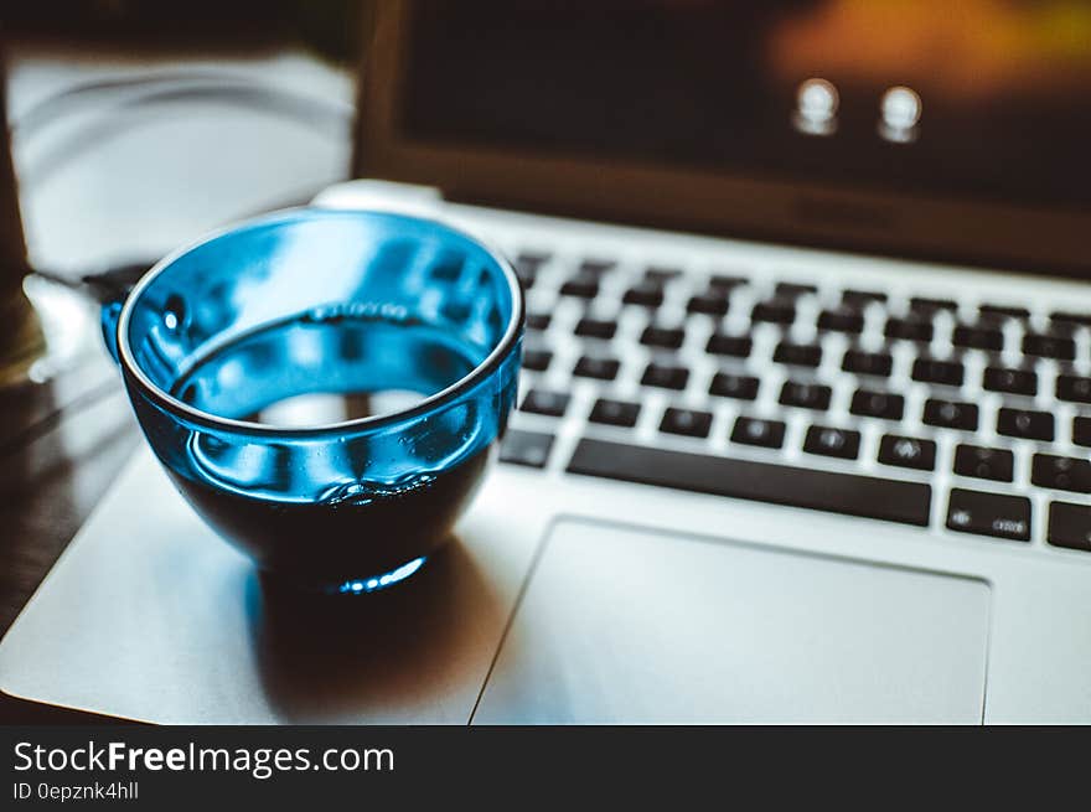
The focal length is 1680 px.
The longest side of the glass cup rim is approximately 8.2 cm.
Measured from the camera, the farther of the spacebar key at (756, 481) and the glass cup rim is the spacebar key.
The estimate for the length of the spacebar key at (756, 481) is 9.0 cm.
